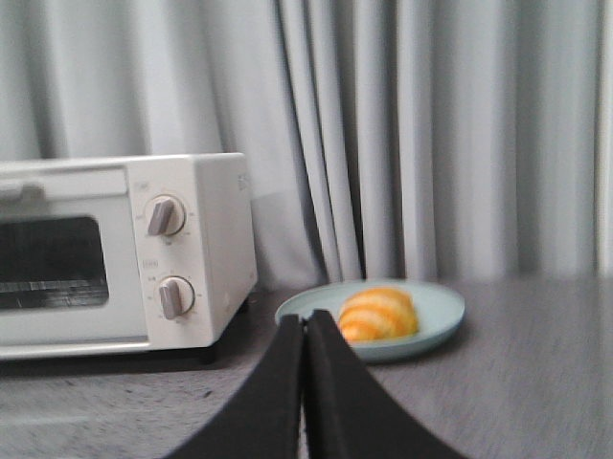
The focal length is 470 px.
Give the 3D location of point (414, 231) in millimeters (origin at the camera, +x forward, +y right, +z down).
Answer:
(699, 164, 20)

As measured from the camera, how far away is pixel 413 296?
1.929 feet

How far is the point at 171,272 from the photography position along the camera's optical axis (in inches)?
17.13

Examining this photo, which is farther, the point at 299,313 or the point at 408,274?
the point at 408,274

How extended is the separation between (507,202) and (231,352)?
0.453m

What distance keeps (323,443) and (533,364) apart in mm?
427

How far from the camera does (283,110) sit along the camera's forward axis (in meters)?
0.678

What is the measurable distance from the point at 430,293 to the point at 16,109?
2.089ft

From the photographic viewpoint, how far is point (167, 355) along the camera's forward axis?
464mm

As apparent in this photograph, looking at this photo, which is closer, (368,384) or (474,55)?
(368,384)

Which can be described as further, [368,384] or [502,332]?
[502,332]

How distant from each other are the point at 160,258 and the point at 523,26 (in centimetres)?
57.4

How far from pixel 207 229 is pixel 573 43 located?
1.824 ft

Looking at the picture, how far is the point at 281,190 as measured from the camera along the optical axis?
2.332 ft

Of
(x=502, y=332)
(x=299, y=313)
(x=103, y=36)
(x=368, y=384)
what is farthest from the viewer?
(x=103, y=36)

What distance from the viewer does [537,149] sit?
0.678 m

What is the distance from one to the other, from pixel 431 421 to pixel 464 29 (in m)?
0.517

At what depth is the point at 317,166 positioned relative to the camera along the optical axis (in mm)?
685

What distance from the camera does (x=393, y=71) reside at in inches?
26.40

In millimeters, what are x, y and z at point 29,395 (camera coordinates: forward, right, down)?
(443, -256, 165)

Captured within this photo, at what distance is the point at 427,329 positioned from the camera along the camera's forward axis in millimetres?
504

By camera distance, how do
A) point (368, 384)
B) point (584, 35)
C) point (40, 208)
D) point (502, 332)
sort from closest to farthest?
point (368, 384) → point (40, 208) → point (502, 332) → point (584, 35)

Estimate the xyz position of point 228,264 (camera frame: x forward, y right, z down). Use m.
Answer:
(0.522, -0.084, 0.051)
